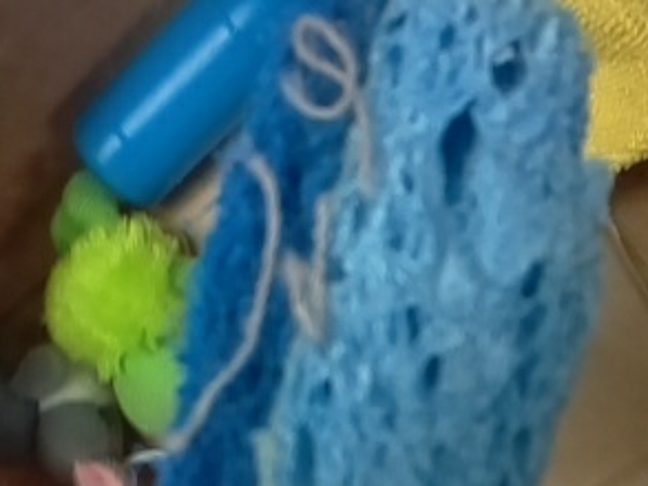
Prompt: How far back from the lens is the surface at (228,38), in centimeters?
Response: Somewhere near 20.1 centimeters.

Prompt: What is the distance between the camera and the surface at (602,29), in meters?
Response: I'd estimate 0.166 meters.

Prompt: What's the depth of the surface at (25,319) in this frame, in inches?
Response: 9.1 inches, roughly.

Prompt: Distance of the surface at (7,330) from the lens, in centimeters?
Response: 23.3 centimeters from the camera.

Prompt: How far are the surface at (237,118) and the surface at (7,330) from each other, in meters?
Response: ~0.104 meters

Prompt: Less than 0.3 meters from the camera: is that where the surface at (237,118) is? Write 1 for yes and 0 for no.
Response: 1

